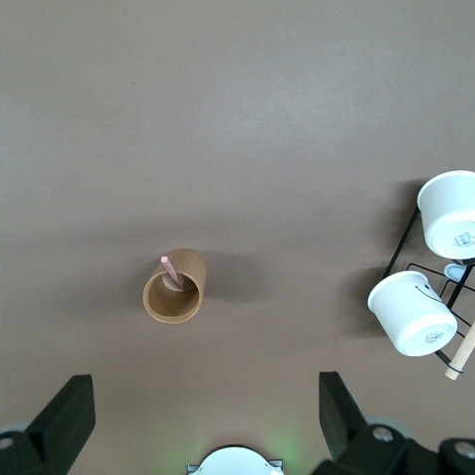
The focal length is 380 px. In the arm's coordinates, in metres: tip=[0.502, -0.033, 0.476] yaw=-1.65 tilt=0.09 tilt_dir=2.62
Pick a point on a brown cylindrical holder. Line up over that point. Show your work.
Brown cylindrical holder: pixel (168, 304)
Where the gripper would land: (235, 218)
Gap right in the picture ≈ -0.103 m
Gap up in the picture ≈ -0.122 m
Picture right, in the arm's axes = (cos(yaw), sin(yaw)) = (cos(-1.65), sin(-1.65)) = (-0.079, -0.997)
Picture up, in the arm's axes = (-sin(yaw), cos(yaw)) = (0.997, -0.079)
Move = gap right × picture right + gap up × picture up = -0.103 × (-0.079, -0.997) + (-0.122) × (0.997, -0.079) = (-0.113, 0.112) m
Goal = tip + move = (0.502, -0.033) + (-0.113, 0.112) = (0.389, 0.079) m
Distance to move = √((-0.113)² + 0.112²) = 0.159 m
Lined up already (within 0.02 m)? 0.159 ≥ 0.02, so no
